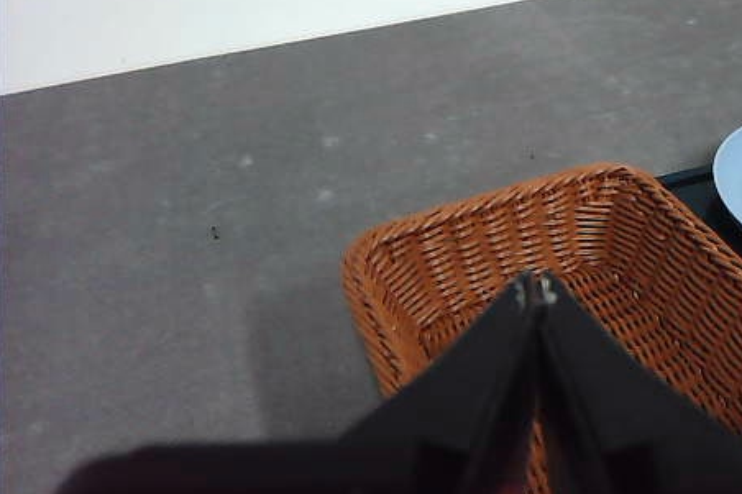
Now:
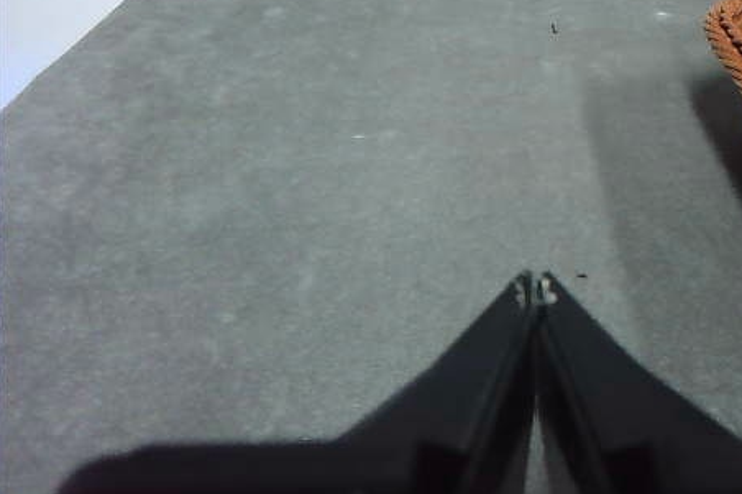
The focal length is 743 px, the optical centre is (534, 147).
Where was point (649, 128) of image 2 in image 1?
[313, 357]
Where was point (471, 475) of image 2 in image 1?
on the gripper
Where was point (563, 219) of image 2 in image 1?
out of view
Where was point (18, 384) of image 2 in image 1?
out of view
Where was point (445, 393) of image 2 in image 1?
on the gripper
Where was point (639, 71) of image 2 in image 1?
[303, 280]
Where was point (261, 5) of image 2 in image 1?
out of view
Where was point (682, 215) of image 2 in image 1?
hidden
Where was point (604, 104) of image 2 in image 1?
[269, 332]
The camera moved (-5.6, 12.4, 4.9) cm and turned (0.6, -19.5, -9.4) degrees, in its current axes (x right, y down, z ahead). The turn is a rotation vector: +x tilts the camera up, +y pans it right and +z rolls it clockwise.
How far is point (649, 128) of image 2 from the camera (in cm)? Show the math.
Same point in image 1: (313, 357)
Lens distortion: small
Without the rotation = (313, 357) rotated by (-0.6, 19.5, 9.4) degrees = (541, 338)
Shift in y = 338 − 128 = 210 px
Pixels from centre = 338 − 147 = 191 px
Depth = (focal length × move down − pixels from centre × move ahead) / shift = (743 × 12.4 − 191 × 4.9) / 210 = (9213.2 − 935.9) / 210 = 8277.3 / 210 = 39.4 cm
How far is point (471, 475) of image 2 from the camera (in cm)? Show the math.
Same point in image 1: it moves with the camera, so can't triangulate
Estimated depth ≈ 7.5 cm
